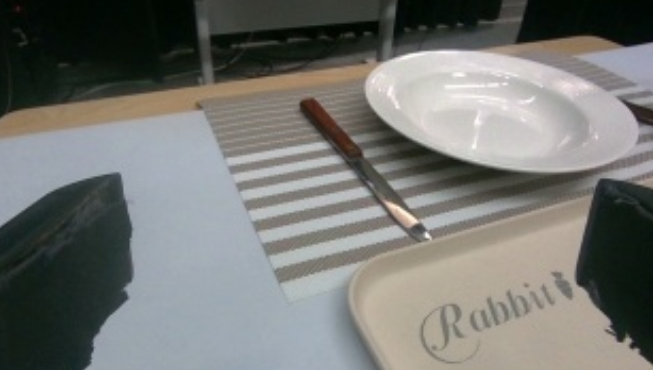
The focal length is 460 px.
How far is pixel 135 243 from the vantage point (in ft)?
0.922

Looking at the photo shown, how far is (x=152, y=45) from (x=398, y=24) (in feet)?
4.459

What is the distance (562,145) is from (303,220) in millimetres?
222

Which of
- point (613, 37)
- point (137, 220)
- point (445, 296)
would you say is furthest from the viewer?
point (613, 37)

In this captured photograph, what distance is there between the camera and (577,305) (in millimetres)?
256

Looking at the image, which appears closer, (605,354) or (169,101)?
(605,354)

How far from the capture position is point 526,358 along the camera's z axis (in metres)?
0.228

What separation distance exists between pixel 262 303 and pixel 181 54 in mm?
2126

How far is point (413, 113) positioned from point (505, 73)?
4.61 inches

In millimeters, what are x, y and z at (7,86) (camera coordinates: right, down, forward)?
(-861, -267, 1203)

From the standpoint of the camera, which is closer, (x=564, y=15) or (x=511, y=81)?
(x=511, y=81)

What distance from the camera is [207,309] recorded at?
0.805ft

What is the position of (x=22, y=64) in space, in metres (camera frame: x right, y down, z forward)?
(-0.882, -0.348, 1.292)

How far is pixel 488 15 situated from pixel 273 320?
2756 millimetres

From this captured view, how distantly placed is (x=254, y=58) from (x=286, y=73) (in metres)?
0.218

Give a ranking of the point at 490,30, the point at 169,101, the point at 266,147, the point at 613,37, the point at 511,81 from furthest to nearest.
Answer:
the point at 490,30 > the point at 613,37 > the point at 169,101 > the point at 511,81 > the point at 266,147

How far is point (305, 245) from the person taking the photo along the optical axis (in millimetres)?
287

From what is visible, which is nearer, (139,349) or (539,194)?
(139,349)

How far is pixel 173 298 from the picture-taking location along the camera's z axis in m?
0.249

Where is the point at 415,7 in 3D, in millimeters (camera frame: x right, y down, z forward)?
(465, -931, 2417)

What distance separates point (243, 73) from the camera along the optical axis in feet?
6.541

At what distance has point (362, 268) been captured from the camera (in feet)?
0.837

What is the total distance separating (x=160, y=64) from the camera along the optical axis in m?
1.631
